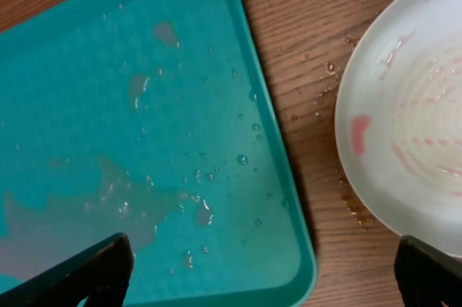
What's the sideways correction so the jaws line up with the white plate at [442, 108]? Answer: right 4.8 inches
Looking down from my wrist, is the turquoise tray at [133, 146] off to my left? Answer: yes
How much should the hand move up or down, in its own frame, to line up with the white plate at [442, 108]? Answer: up 0.6 inches
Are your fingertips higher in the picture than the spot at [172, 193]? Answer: no
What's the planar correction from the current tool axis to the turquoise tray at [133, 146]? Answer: left 4.6 inches / down 1.5 inches
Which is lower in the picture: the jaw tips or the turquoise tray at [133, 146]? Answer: the jaw tips
